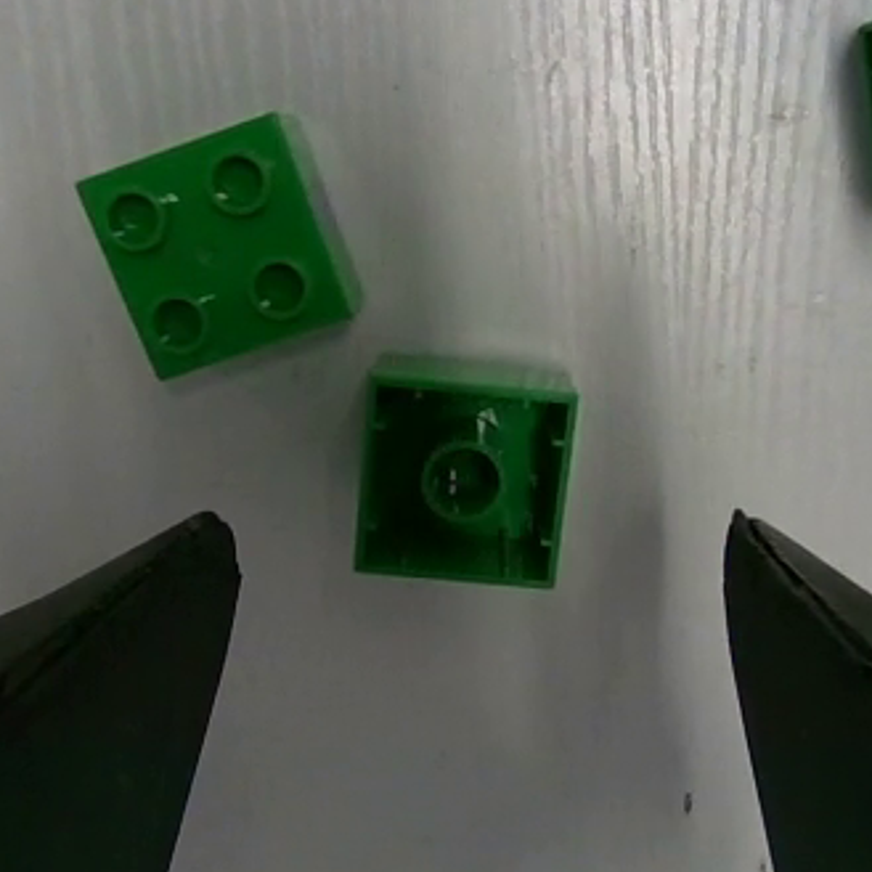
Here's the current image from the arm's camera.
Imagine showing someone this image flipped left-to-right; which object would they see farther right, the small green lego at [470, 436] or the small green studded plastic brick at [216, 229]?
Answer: the small green studded plastic brick
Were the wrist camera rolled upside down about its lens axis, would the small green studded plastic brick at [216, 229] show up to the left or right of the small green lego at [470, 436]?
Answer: right
